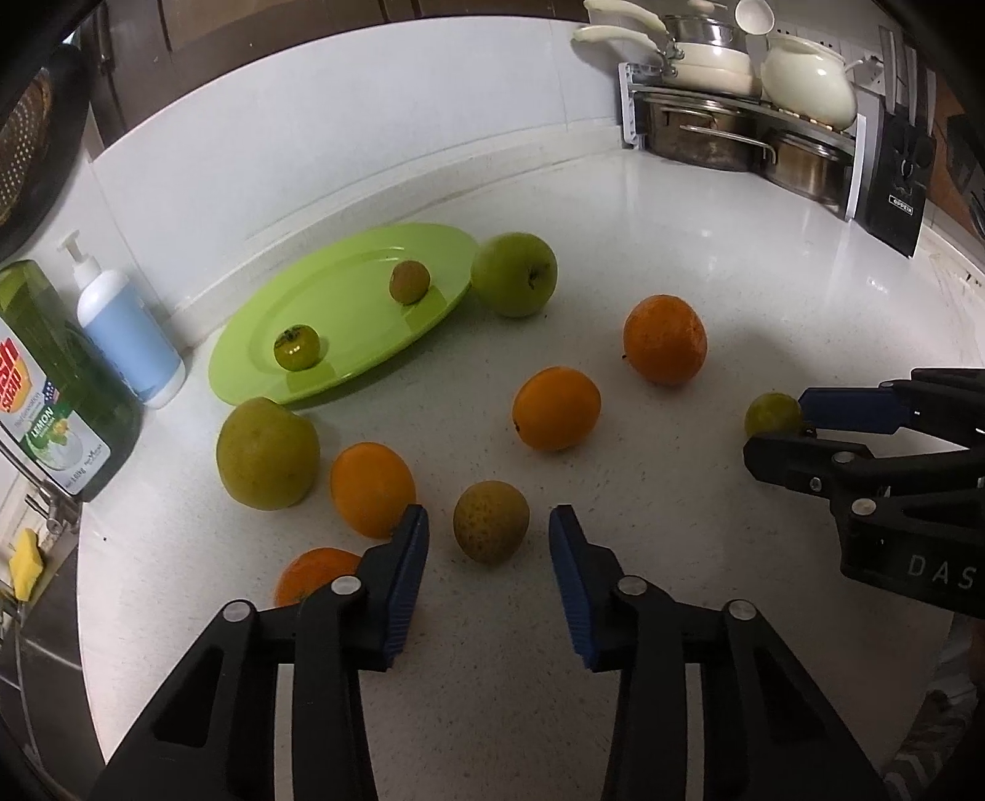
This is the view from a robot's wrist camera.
**Question:** Edge to edge, how wide is the yellow fruit at column 490, row 518?
**Answer:** 25 mm

**Question:** how far apart the green fruit at column 514, row 268 and the yellow fruit at column 490, row 518
**Answer:** Looks like 131 mm.

**Question:** For my depth test, please say which of the green fruit at column 514, row 268 and the brown speckled fruit at column 408, row 279 is the farther object.
**Answer:** The brown speckled fruit, it's more distant.

**Question:** Farther one, the yellow fruit at column 490, row 518 or the green plate?
**Answer:** That's the green plate.

